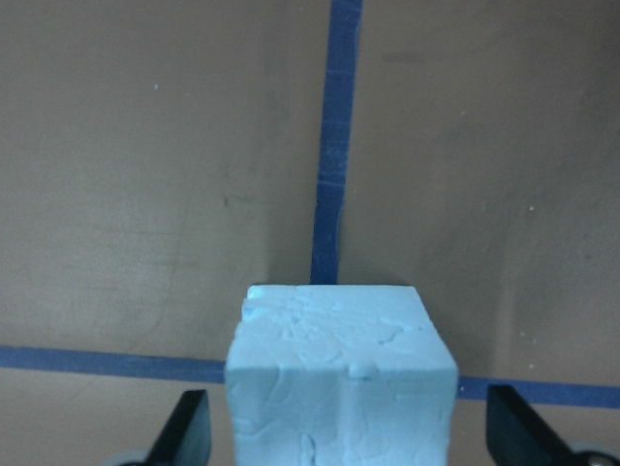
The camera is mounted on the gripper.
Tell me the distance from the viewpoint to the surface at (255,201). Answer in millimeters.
From the lens, the surface at (255,201) is about 169mm away.
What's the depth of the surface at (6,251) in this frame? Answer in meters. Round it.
The estimated depth of the surface at (6,251) from the camera is 0.17m.
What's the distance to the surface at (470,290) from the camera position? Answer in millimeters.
In camera coordinates, the surface at (470,290) has a depth of 176mm.
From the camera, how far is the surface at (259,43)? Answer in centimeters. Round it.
The surface at (259,43) lies at roughly 16cm from the camera.
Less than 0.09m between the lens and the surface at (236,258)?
no
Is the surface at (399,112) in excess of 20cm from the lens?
no
